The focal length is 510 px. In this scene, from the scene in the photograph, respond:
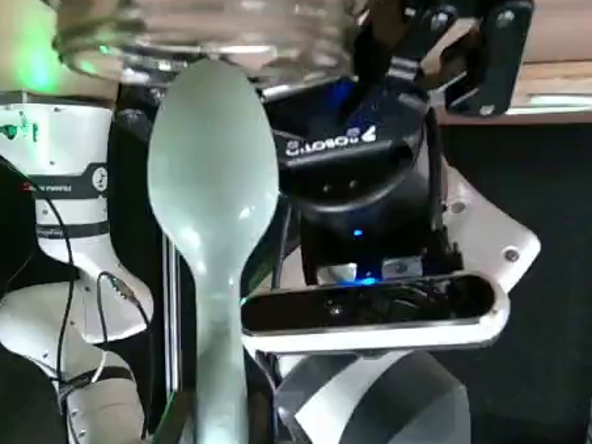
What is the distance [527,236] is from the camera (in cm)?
26.6

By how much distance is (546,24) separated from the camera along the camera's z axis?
36.6 cm

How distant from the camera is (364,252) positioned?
10.42 inches

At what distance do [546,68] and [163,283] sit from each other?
116.4cm

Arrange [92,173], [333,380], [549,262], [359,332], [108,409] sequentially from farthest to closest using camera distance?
[549,262]
[92,173]
[108,409]
[333,380]
[359,332]

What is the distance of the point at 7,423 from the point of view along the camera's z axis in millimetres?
862

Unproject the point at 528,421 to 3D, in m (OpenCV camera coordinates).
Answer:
(0.567, 0.489, 1.263)

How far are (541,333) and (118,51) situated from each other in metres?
1.328

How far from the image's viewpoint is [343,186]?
9.21 inches

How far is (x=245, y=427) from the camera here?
136mm

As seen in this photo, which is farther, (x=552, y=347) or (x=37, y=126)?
(x=552, y=347)

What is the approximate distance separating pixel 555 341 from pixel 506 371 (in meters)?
0.134

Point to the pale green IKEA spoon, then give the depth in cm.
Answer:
(214,193), 13.1 cm

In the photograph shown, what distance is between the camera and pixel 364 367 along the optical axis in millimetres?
312

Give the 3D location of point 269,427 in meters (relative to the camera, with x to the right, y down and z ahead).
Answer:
(-0.007, 0.051, 0.122)

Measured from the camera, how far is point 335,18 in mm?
129

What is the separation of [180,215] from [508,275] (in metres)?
0.188

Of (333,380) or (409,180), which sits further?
(333,380)
